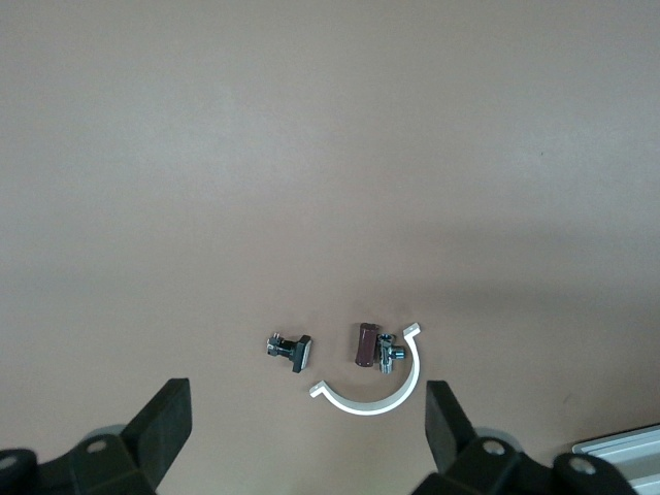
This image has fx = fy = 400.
- If I'm looking through this camera, how far away is the surface at (446, 353)?
- 24.5 inches
- What's the camera depth reading for the surface at (371, 288)?
- 24.0 inches
- what is distance between the surface at (446, 353) and the surface at (398, 79)
- 16.3 inches
- Which is nearer in depth, the surface at (605, 145) or the surface at (225, 470)?
- the surface at (605, 145)
- What's the distance to the surface at (398, 79) from the camera position?
- 22.0 inches
